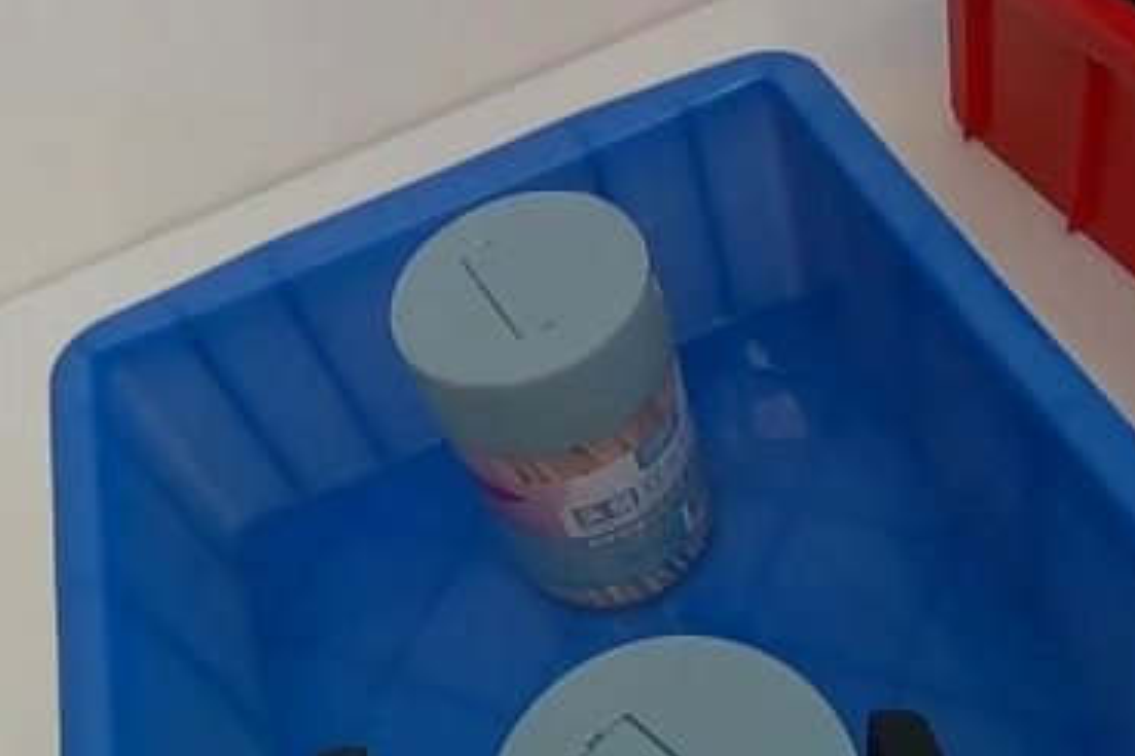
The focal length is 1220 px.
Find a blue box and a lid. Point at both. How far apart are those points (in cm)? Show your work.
Blue box: pixel (951, 535), depth ≈ 24.9 cm
Lid: pixel (535, 344), depth ≈ 19.9 cm
Gap in the image plane ≈ 9.2 cm
Depth gap = 24.9 − 19.9 = 5.0 cm
Distance = √(gap in the image plane² + depth gap²) = √(9.2² + 5.0²) = 10.5 cm
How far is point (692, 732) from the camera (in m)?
0.150
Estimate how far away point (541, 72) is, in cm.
40.1
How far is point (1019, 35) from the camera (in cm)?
29.2
